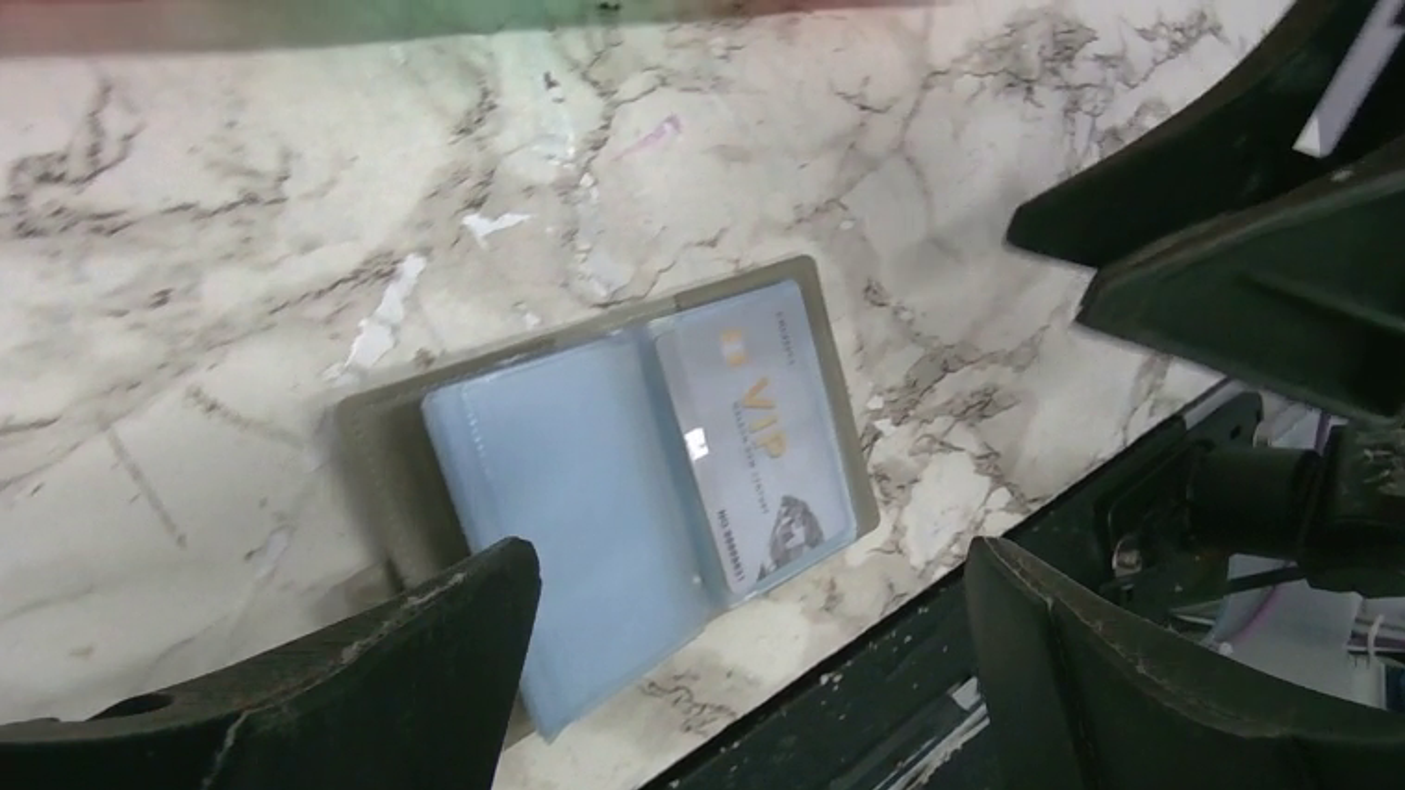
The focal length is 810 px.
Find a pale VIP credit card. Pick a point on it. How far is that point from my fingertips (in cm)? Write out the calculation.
Where the fingertips would meet: at (754, 556), depth ~ 14.9 cm
Pale VIP credit card: at (738, 356), depth ~ 25.4 cm
Ahead = object depth - fingertip depth = 25.4 - 14.9 = 10.5 cm
Right of the fingertips ~ -1.0 cm
Down from the fingertips ~ -5.0 cm
Total distance = sqrt(ahead**2 + right**2 + down**2) = sqrt(10.5**2 + (-1.0)**2 + (-5.0)**2) = 11.7 cm
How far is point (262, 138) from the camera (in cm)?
18.0
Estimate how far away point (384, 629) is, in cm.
9.6
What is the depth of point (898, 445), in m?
0.320
